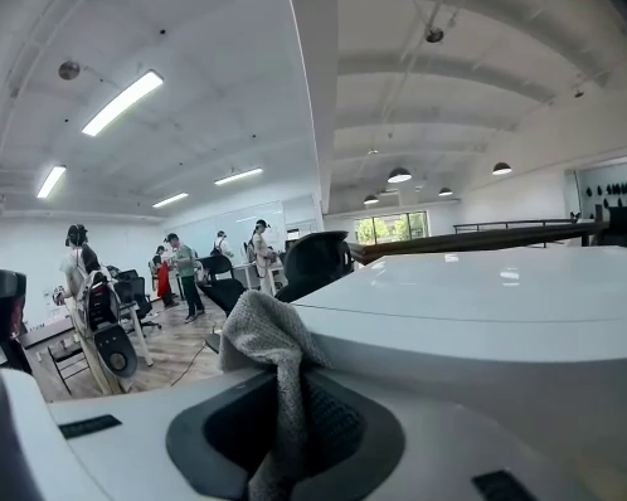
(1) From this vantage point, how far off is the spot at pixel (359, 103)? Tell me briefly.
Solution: Roughly 11 ft from the viewpoint.
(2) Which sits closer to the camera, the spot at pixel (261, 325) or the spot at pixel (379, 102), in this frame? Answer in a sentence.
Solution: The closer one is the spot at pixel (261, 325).
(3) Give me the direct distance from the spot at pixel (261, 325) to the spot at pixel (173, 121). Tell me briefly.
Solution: Best guess: 15 ft.
